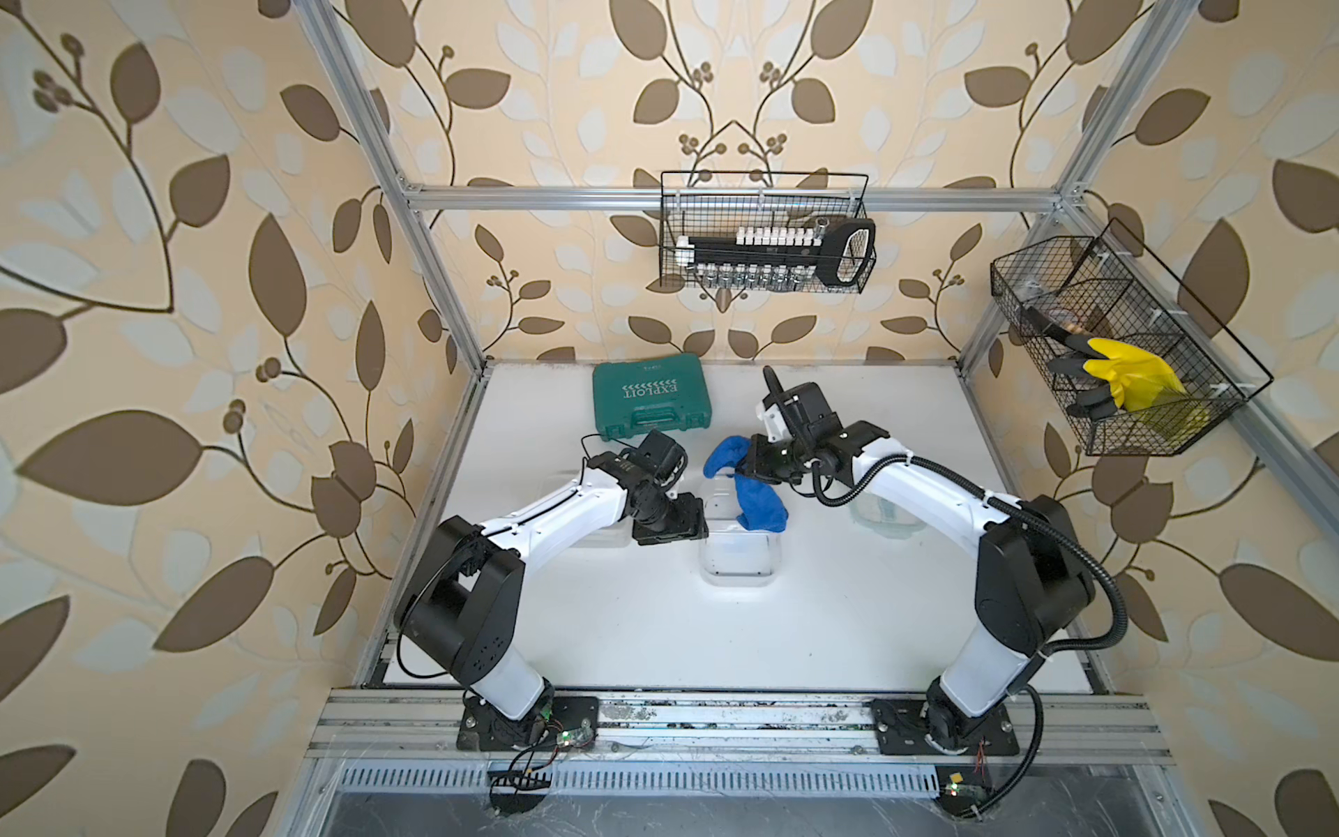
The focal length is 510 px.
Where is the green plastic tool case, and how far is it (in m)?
(658, 394), 1.102 m
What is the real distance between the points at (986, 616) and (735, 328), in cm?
81.4
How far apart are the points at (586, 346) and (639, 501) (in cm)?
66.8
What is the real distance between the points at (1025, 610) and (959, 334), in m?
0.890
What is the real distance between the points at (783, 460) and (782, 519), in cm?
17.5
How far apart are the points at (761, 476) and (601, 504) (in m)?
0.288
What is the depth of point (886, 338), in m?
1.210
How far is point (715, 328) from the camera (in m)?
1.189
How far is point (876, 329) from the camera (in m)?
1.187
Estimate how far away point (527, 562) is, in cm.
48.0
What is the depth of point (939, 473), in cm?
55.7
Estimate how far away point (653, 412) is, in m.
1.093
